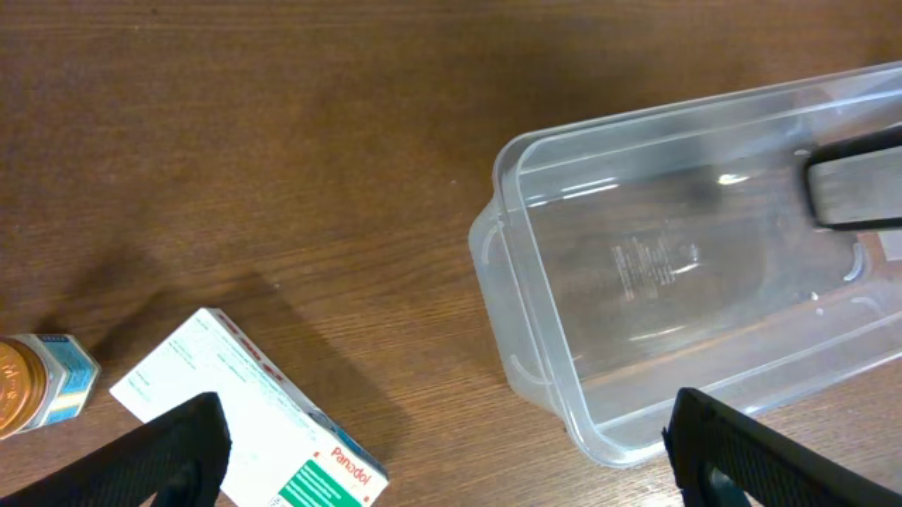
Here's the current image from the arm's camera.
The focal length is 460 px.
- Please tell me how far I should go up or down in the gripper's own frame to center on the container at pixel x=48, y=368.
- Down: 50 mm.
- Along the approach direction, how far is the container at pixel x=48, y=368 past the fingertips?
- Approximately 73 mm.
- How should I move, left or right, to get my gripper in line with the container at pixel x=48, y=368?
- Left.
